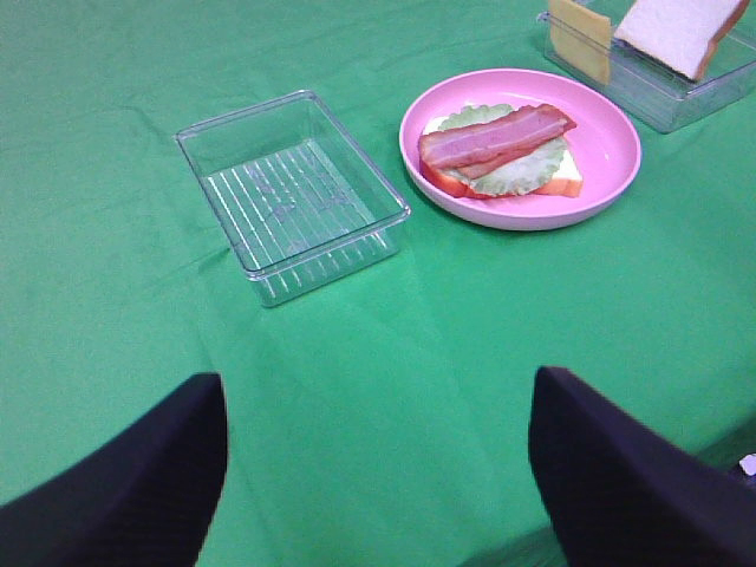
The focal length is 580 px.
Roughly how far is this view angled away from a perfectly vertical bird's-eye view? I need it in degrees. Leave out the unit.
38

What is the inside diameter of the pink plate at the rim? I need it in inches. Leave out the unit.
7.9

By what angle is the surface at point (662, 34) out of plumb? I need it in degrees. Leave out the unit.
27

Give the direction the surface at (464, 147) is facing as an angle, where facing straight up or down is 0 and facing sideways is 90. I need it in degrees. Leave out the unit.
12

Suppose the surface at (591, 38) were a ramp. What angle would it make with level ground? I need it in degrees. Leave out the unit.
79

